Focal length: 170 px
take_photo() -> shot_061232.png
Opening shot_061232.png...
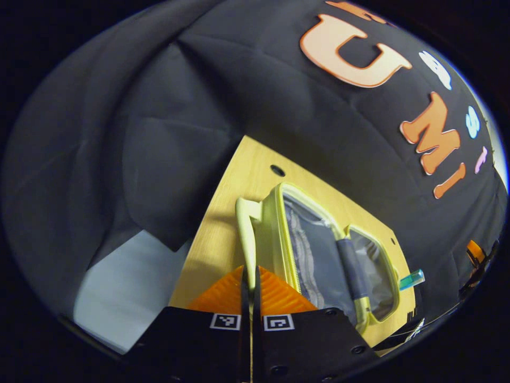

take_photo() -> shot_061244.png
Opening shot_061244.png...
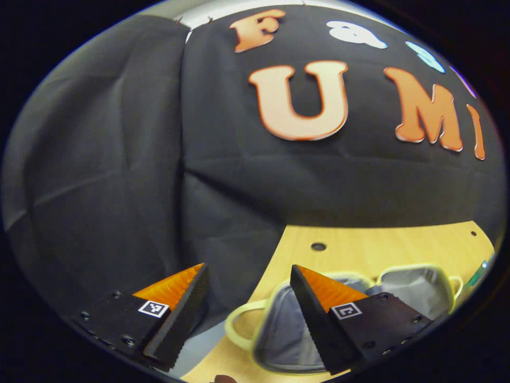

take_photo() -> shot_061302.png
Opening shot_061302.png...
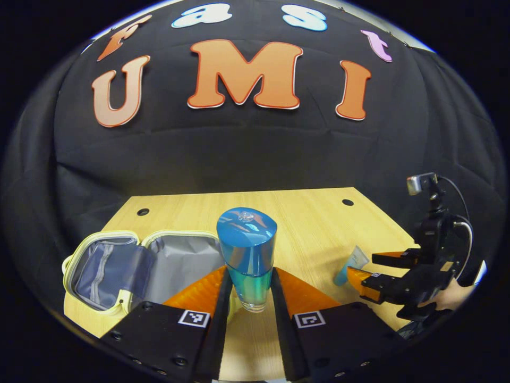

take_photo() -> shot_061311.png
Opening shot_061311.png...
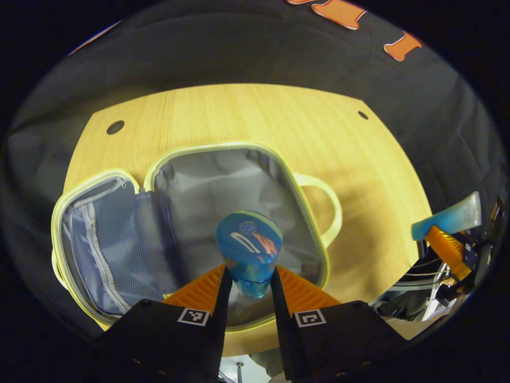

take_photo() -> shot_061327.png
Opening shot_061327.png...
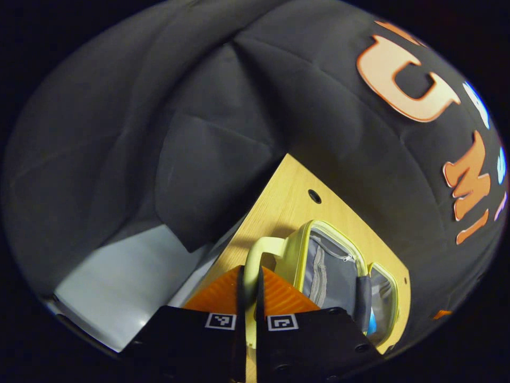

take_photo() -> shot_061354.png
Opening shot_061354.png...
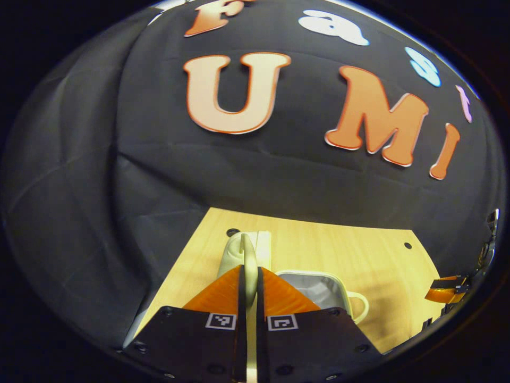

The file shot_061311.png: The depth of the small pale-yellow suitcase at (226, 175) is 0.31 m.
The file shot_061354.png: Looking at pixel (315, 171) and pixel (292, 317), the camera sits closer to pixel (292, 317).
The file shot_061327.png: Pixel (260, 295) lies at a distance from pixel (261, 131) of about 0.56 m.
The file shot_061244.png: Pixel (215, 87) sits 0.52 m from the camera.
